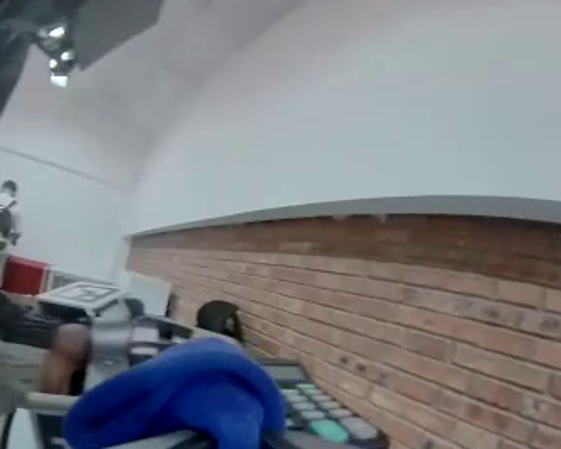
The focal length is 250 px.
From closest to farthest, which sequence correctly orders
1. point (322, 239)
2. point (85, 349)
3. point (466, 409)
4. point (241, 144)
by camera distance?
1. point (85, 349)
2. point (466, 409)
3. point (322, 239)
4. point (241, 144)

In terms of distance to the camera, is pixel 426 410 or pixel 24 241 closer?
pixel 426 410

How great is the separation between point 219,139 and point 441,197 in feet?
4.671

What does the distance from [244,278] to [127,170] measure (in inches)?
126.54

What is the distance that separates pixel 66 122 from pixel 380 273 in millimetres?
4237

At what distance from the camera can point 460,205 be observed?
0.596 meters

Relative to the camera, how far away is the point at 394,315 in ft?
2.237

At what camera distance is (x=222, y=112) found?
6.025 feet

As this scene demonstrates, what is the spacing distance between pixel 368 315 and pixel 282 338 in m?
0.357

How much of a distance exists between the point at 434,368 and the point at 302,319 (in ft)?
1.546

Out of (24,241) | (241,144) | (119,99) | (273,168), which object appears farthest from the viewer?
(119,99)

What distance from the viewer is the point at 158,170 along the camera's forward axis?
2.741 meters

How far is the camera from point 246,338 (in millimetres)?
1053

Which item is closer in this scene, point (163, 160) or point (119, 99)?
point (163, 160)

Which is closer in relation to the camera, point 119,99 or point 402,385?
point 402,385

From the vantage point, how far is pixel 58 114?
2898 millimetres

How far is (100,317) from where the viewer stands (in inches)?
6.37

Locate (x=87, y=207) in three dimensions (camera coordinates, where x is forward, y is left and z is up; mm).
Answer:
(3069, 2616, 382)

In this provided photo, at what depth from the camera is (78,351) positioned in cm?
13.5

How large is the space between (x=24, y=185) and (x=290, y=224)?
3.716 meters

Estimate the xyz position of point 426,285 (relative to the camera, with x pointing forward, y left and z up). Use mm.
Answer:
(660, -401, -146)

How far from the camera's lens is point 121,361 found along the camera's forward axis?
14.9 centimetres

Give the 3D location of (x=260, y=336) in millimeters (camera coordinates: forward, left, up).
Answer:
(998, 78, -460)
